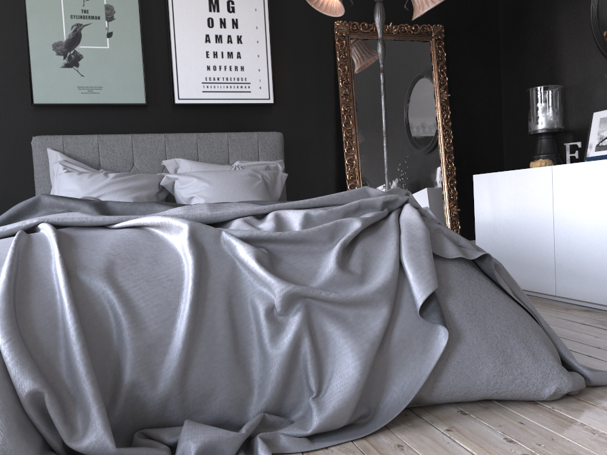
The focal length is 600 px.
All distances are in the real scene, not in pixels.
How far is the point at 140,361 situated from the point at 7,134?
10.4 ft

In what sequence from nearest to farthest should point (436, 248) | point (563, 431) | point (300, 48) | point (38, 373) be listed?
point (38, 373) → point (563, 431) → point (436, 248) → point (300, 48)

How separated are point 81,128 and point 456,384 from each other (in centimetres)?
346

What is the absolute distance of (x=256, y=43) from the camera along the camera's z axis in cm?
470

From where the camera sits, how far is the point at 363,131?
4910 mm

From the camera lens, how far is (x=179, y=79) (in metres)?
4.55

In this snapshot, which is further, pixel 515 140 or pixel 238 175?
pixel 515 140

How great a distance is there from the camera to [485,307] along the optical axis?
6.87 ft

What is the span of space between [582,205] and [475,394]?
205 cm

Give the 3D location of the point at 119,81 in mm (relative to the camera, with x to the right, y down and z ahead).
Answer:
(-1338, -1061, 4432)

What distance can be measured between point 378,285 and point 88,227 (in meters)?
1.07

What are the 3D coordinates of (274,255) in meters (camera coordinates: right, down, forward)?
(-0.10, 0.10, 2.07)

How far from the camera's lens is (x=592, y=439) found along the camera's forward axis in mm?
1700

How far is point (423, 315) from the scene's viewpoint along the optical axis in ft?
6.52

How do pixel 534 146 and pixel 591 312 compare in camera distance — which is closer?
pixel 591 312

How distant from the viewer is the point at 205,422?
1.82 meters

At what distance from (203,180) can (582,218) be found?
7.85ft

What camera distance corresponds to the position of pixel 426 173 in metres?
5.04

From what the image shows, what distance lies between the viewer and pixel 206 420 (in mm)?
1821

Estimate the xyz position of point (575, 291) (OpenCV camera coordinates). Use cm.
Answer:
(168, 40, 368)

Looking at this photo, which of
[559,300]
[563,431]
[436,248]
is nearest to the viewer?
[563,431]

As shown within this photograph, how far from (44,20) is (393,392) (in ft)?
12.2

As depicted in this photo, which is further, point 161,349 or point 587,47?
point 587,47
